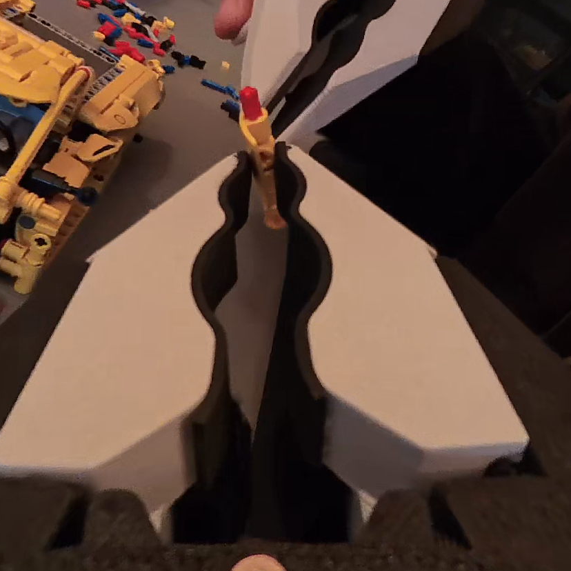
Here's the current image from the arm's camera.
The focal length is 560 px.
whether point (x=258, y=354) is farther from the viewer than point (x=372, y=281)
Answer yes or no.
yes
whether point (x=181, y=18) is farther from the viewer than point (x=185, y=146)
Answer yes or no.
yes
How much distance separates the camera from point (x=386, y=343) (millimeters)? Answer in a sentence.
The range from the camera to point (x=386, y=343) is 82 millimetres.
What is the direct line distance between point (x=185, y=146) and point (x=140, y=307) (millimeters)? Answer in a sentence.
Point (x=185, y=146) and point (x=140, y=307) sit about 304 millimetres from each other.
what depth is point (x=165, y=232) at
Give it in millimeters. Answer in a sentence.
The camera depth at point (x=165, y=232) is 101 millimetres.
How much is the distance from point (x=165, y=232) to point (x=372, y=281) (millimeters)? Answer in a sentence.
The actual distance between point (x=165, y=232) and point (x=372, y=281) is close to 38 millimetres.
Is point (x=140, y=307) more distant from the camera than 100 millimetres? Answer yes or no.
no
